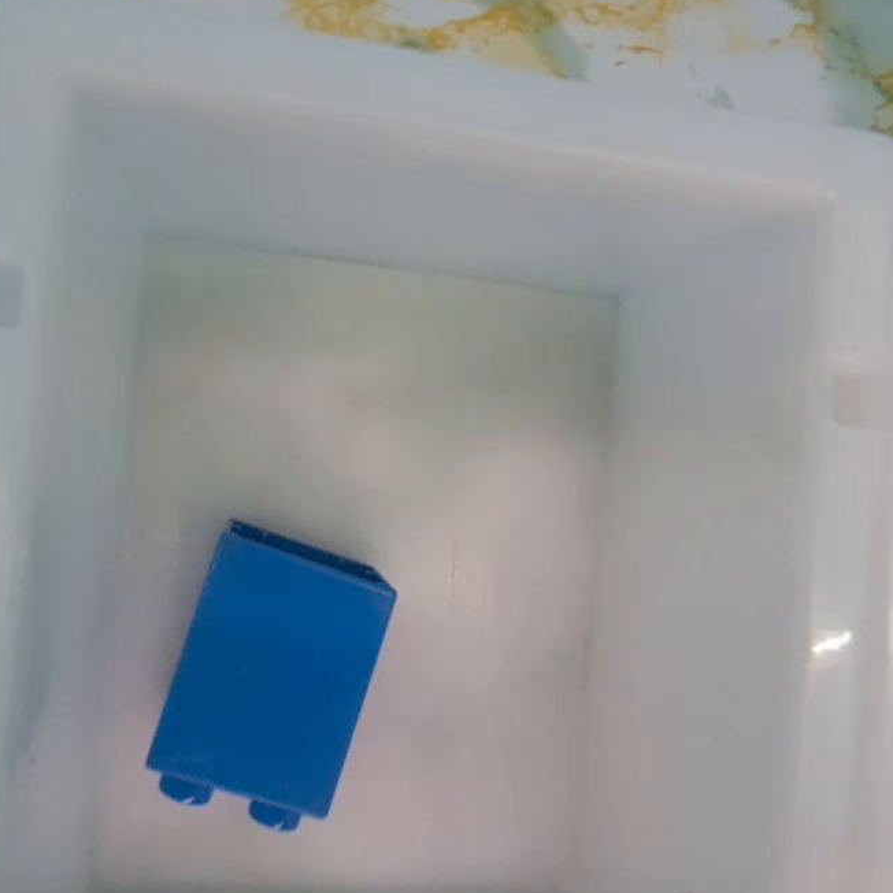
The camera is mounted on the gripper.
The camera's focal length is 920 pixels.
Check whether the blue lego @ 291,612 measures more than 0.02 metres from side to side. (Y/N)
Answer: Y
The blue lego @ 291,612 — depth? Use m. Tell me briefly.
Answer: Close to 0.156 metres.
